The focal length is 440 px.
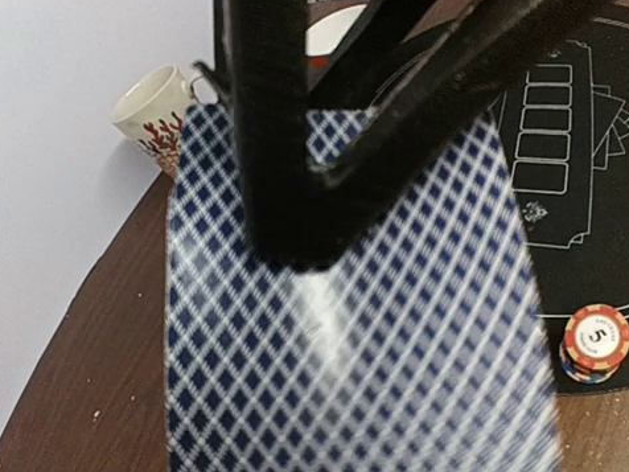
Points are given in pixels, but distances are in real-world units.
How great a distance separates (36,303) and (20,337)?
5.0 cm

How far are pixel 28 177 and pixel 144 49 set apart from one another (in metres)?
0.239

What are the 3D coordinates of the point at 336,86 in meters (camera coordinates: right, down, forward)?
(0.005, -0.038, 0.108)

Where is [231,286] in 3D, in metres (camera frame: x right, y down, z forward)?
(-0.013, 0.008, 0.070)

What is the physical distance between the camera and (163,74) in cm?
46.6

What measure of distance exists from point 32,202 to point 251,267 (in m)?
0.535

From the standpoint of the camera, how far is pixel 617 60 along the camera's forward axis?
0.354 m

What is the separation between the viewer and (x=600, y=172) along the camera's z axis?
0.295 meters

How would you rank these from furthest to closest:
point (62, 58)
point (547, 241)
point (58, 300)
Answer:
point (58, 300)
point (62, 58)
point (547, 241)

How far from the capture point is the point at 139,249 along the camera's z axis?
51.7 centimetres

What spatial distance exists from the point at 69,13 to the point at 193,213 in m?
0.569

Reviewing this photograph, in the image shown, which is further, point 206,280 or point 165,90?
point 165,90

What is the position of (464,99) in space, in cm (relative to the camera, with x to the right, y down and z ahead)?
(2.2, -2.0, 6.1)

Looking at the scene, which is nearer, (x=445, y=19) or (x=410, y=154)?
(x=410, y=154)

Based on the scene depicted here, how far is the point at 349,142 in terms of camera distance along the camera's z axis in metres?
0.076

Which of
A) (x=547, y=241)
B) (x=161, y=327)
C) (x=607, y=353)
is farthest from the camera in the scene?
(x=161, y=327)

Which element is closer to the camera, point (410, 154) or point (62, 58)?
point (410, 154)

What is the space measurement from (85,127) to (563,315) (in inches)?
22.35

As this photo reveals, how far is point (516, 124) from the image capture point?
0.363 metres

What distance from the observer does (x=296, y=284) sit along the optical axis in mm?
70

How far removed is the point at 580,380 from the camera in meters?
0.219

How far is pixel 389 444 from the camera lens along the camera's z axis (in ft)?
0.199

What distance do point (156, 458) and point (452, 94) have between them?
1.213ft
